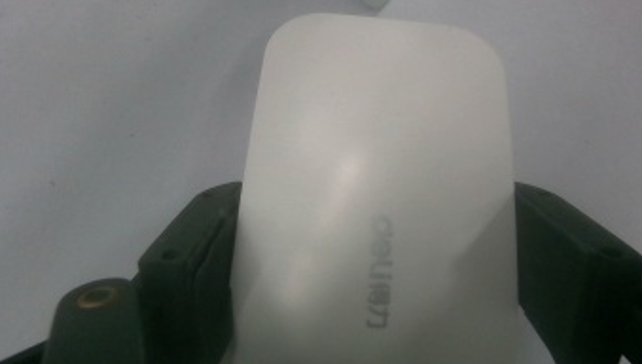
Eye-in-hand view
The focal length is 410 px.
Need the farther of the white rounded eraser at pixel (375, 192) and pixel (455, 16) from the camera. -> pixel (455, 16)
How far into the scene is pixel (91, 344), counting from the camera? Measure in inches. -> The camera is 2.2 inches from pixel (91, 344).
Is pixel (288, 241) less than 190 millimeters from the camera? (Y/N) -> Y
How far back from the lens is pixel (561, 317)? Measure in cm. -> Maybe 7.3 centimeters.
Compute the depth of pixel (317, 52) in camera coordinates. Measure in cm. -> Roughly 9.4 centimeters.
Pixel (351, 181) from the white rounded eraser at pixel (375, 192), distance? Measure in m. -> Roughly 0.006 meters in a straight line.
